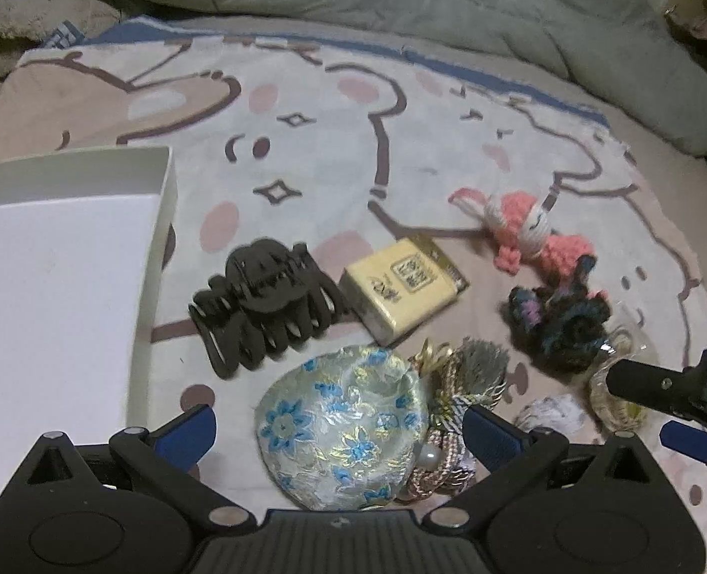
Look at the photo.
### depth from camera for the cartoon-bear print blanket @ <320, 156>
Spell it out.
Thirty-one centimetres.

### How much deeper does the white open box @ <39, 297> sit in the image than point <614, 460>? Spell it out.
Thirteen centimetres.

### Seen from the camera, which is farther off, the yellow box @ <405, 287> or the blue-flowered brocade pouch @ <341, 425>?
The yellow box.

